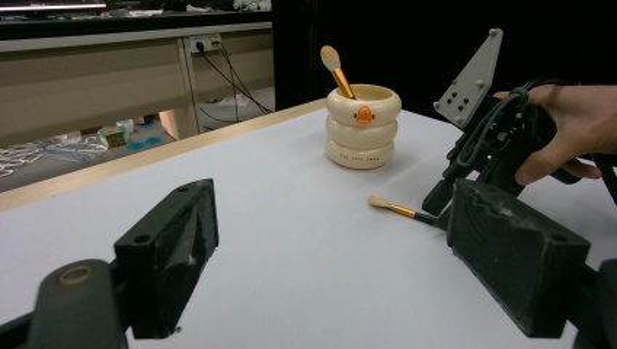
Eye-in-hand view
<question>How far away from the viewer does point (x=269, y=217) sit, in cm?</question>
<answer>35.6cm.</answer>
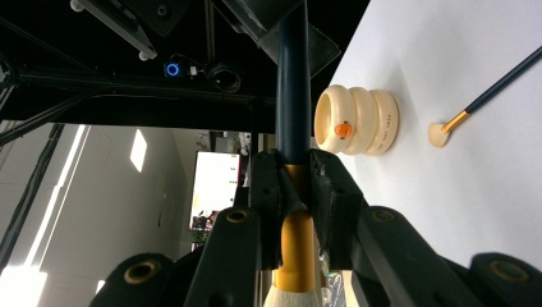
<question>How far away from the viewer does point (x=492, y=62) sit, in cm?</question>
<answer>25.4cm.</answer>
